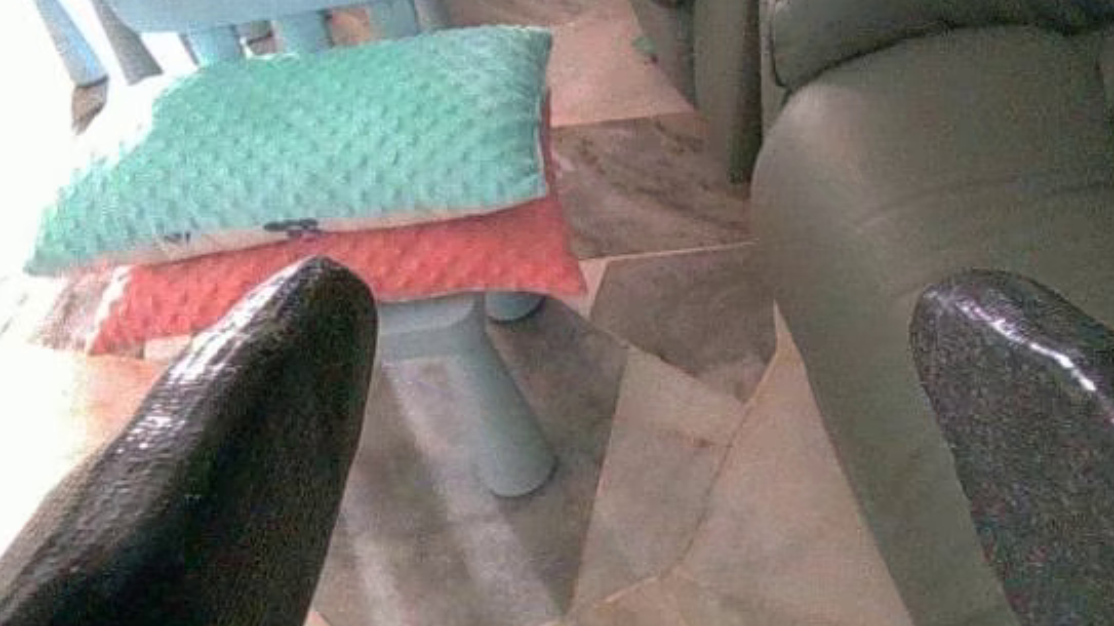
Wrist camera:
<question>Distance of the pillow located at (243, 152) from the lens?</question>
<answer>Roughly 72 centimetres</answer>
